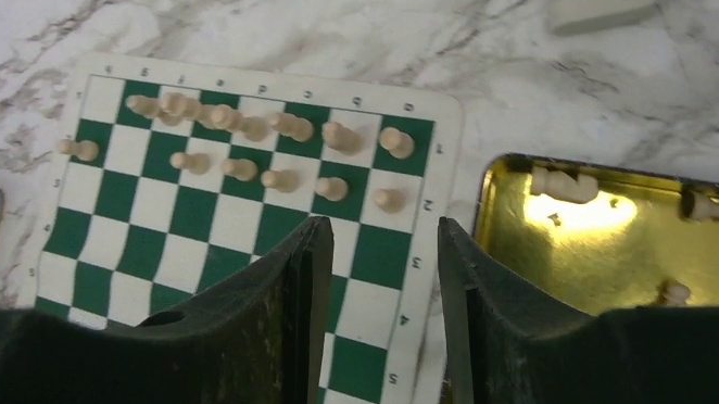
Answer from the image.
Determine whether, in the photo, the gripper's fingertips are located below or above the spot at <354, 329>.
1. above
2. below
1
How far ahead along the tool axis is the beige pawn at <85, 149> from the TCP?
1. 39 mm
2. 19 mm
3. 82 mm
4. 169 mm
4
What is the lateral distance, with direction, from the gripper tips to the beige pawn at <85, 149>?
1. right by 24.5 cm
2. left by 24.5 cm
2
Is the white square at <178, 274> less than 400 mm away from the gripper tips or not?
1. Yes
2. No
1
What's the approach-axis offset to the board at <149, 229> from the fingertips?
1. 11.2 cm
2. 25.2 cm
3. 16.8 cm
1
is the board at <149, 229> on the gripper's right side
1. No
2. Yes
1
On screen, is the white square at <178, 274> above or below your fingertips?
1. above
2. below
2
